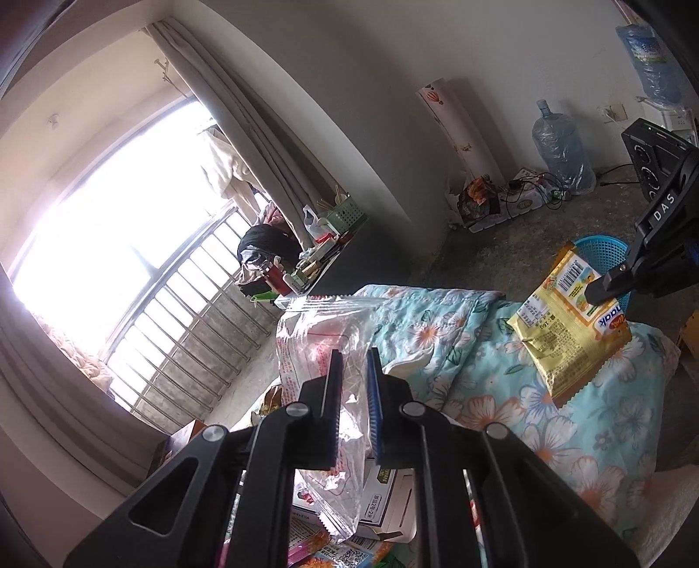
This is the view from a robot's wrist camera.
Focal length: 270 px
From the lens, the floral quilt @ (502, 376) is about 241 millimetres away.
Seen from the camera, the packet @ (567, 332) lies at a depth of 143 millimetres.
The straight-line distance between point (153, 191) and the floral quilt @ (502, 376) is 2711 millimetres.
